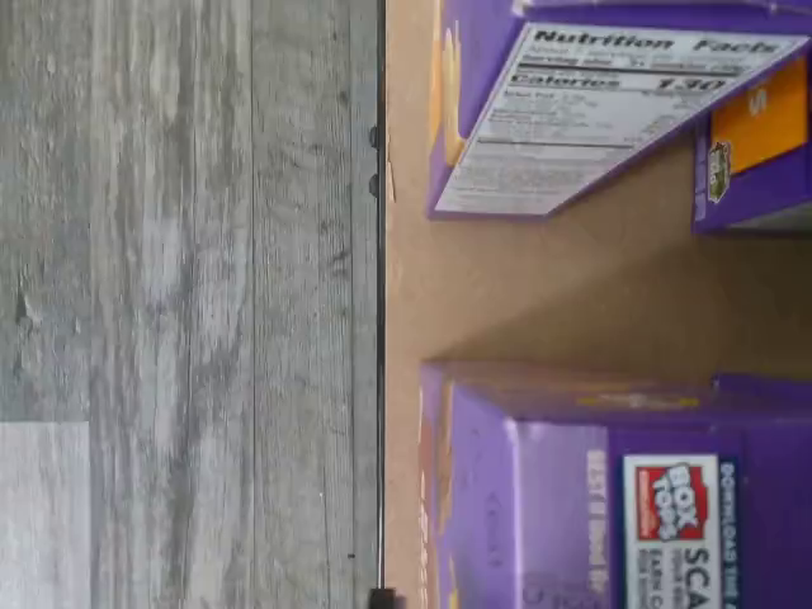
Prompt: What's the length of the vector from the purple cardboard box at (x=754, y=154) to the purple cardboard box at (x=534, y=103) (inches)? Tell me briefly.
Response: Around 5.6 inches.

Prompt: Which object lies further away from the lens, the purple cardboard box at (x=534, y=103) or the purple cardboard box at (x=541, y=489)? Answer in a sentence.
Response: The purple cardboard box at (x=534, y=103) is deeper.

